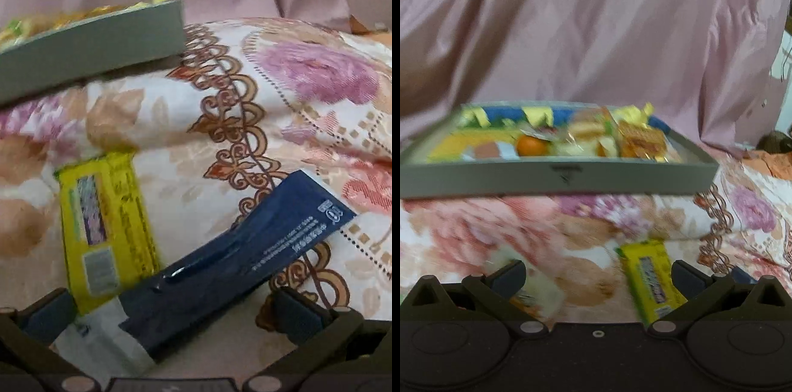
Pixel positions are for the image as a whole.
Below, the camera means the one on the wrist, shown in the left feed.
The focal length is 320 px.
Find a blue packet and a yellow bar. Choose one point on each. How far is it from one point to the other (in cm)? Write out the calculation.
Blue packet: pixel (238, 248), depth ≈ 15.0 cm
Yellow bar: pixel (107, 231), depth ≈ 17.1 cm
Gap in the image plane ≈ 6.7 cm
Depth gap = 17.1 − 15.0 = 2.1 cm
Straight-line distance = √(gap in the image plane² + depth gap²) = √(6.7² + 2.1²) = 7.0 cm
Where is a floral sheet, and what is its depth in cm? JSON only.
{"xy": [320, 123], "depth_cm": 19.0}
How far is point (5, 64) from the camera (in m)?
0.167
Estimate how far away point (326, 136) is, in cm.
18.9
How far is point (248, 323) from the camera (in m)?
0.135
